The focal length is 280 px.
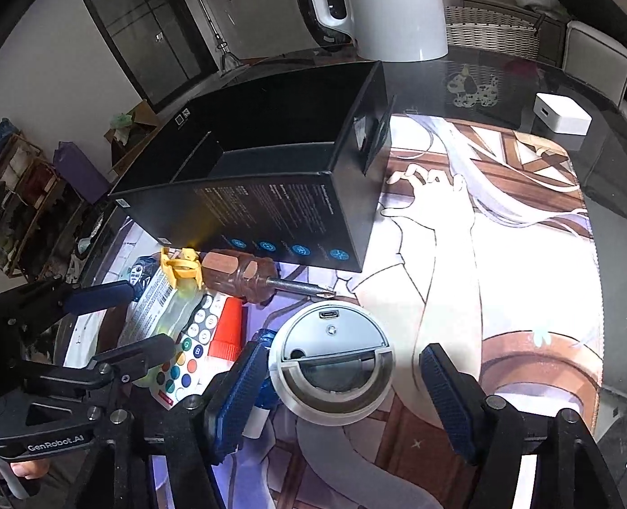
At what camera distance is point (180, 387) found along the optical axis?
138mm

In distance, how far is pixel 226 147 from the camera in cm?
25.3

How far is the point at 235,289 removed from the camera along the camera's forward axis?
0.148m

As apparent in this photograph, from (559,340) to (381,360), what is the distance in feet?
0.326

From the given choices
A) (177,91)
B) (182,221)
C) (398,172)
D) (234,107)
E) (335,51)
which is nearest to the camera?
(182,221)

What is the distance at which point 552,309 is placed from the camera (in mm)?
104

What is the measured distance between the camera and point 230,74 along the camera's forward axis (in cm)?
194.7

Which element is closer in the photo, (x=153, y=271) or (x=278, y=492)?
(x=278, y=492)

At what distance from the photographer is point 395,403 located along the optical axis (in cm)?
11.0

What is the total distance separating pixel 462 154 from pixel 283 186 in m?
0.151

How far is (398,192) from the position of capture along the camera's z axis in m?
0.173

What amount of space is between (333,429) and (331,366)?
3.8 cm

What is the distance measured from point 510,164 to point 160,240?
279 millimetres

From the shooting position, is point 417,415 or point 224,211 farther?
point 224,211

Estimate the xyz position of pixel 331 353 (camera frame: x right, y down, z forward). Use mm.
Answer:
(7, 40, 107)

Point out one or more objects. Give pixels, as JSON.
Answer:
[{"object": "white charger cube", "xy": [563, 113]}, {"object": "round silver ring light", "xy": [333, 362]}]

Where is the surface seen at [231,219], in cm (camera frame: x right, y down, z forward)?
(-4.3, -1.8, 14.0)

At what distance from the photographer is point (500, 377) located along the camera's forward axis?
0.323ft
